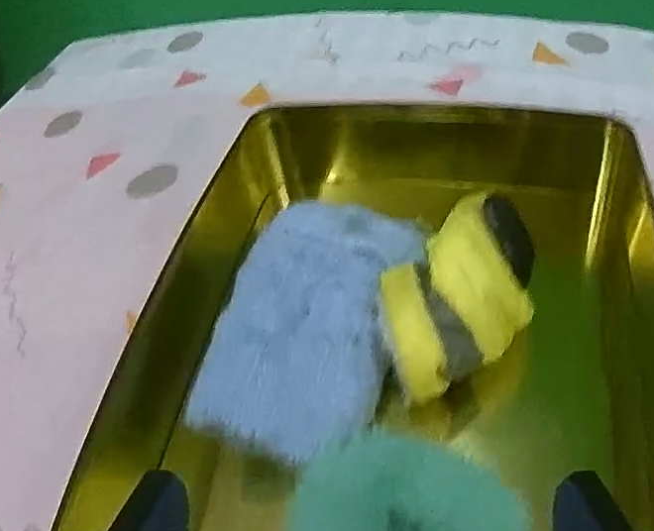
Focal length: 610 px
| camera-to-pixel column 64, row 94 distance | 45 cm |
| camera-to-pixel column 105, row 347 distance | 26 cm |
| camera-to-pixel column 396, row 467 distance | 17 cm |
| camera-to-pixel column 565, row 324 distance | 23 cm |
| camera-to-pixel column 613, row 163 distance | 25 cm |
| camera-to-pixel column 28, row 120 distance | 44 cm |
